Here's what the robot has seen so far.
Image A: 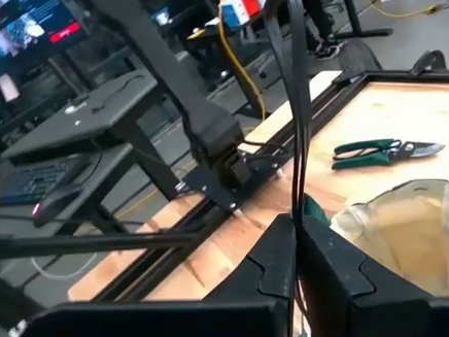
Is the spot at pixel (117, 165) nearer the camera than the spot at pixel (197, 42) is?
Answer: yep
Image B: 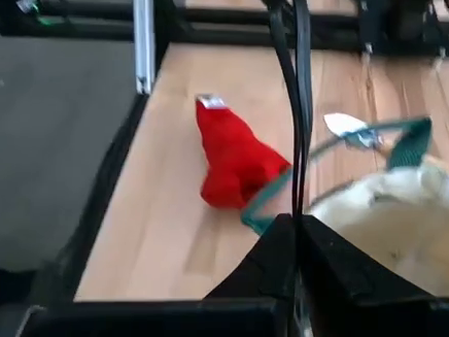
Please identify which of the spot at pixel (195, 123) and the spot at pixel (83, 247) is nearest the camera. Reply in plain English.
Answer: The spot at pixel (83, 247) is closer.
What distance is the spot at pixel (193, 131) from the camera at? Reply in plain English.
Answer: The camera is 452 mm from the spot at pixel (193, 131).
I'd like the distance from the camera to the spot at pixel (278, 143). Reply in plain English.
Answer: Depth: 424 mm.
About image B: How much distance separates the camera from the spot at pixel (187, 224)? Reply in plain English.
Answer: It's roughly 378 mm from the lens.
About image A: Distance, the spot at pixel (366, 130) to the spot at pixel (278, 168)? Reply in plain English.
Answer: ~175 mm
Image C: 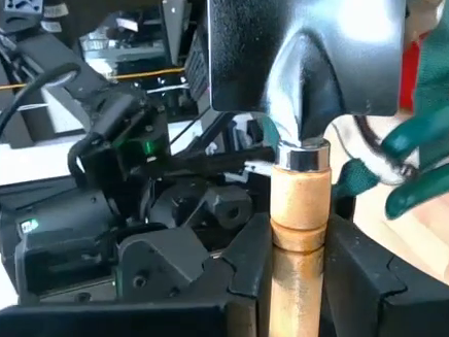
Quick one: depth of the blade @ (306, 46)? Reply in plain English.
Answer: Roughly 80 mm.
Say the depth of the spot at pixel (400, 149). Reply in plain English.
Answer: Around 146 mm.
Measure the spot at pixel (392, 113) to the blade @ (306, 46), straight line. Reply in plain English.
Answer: They're about 28 mm apart.
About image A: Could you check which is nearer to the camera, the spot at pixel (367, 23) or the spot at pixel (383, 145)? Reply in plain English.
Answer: The spot at pixel (383, 145) sits closer.
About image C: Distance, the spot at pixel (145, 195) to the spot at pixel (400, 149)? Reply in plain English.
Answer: That's roughly 169 mm.
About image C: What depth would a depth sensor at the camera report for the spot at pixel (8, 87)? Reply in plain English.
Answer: That's 3518 mm.
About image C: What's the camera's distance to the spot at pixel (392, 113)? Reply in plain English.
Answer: Maybe 81 mm.
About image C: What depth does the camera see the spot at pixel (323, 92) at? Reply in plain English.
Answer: Around 82 mm.
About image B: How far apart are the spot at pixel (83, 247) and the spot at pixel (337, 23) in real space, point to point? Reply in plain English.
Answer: I'd say 481 mm.
